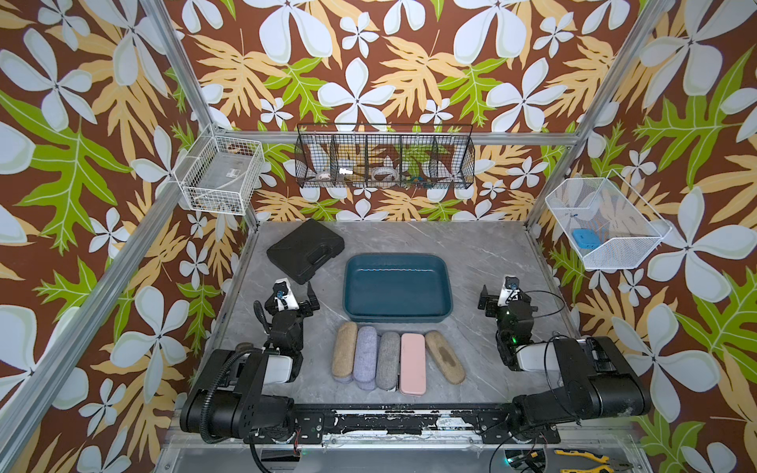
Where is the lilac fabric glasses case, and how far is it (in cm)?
(364, 363), 79.8 cm
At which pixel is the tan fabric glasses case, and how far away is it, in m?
(345, 341), 0.838 m
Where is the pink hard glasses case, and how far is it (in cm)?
(413, 345), 83.5 cm
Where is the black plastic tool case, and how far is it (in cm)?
(298, 254), 105.8 cm
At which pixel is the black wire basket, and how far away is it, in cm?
(334, 155), 97.8 cm
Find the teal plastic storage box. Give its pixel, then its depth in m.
(407, 286), 1.033 m
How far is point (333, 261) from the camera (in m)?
1.109
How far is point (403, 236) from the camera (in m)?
1.196
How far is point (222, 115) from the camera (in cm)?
90.4
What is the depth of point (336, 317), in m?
0.960
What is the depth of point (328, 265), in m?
1.090
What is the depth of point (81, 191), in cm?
52.5
